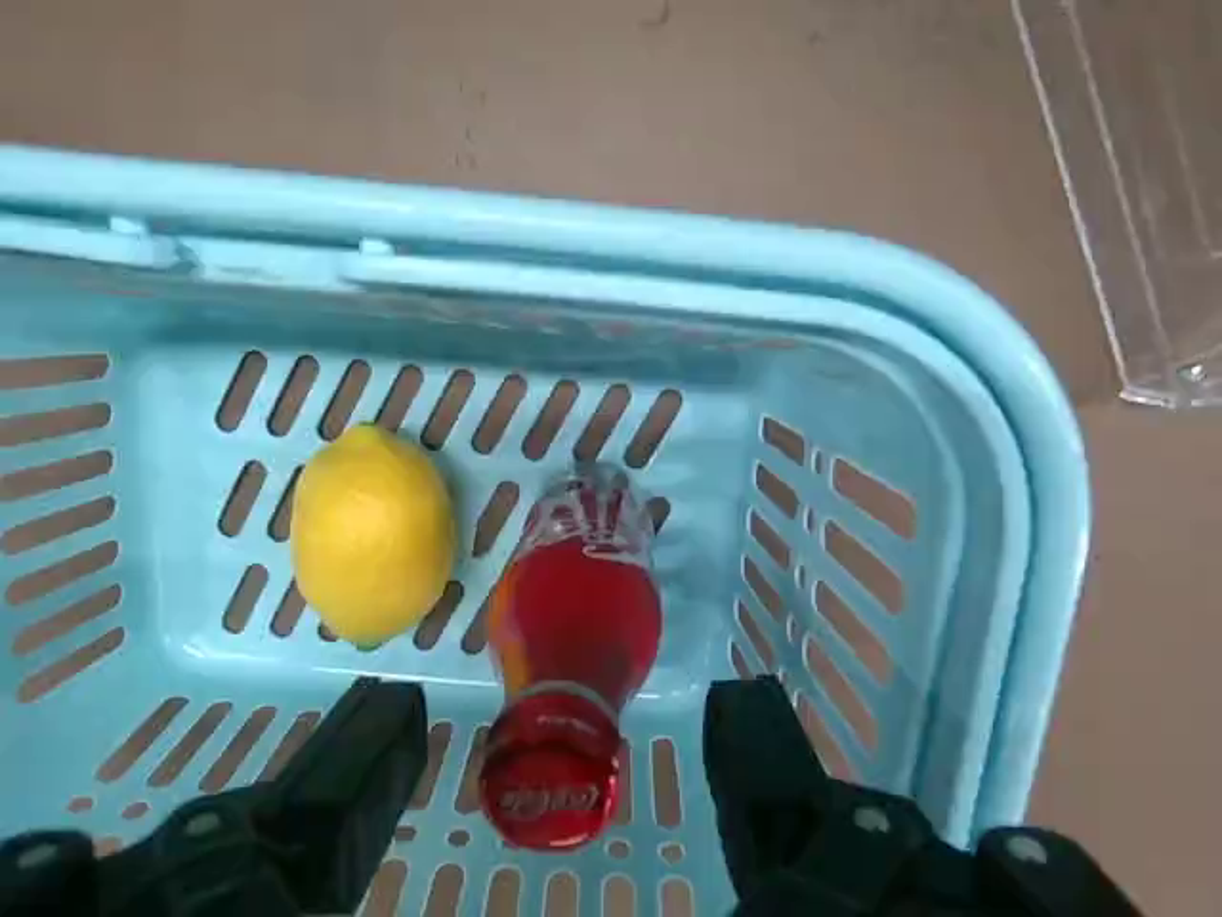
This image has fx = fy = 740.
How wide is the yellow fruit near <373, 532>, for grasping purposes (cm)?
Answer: That'd be about 6.0 cm.
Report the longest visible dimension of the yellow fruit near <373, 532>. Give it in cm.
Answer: Looks like 8.5 cm.
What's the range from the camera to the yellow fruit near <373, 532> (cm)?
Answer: Roughly 26.4 cm from the viewpoint.
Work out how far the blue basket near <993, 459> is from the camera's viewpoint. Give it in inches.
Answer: It's 5.5 in away.
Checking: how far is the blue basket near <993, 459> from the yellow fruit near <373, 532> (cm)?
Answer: They're about 20.3 cm apart.
